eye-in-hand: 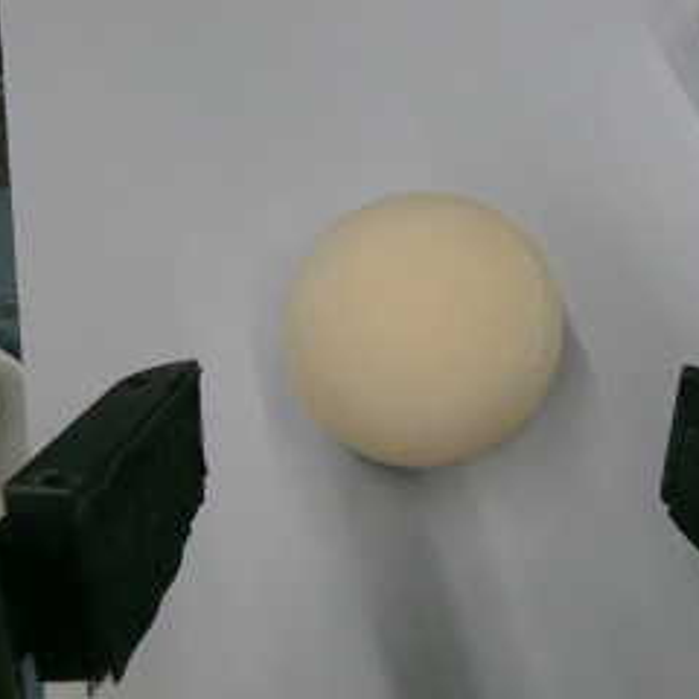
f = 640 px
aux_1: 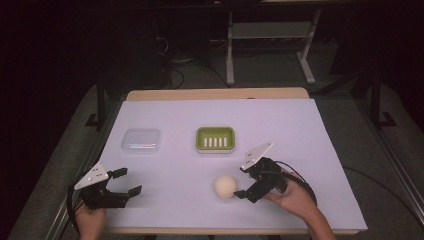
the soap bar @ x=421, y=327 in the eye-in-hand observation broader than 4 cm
yes

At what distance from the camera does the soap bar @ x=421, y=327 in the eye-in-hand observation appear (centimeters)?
About 13.9 cm.

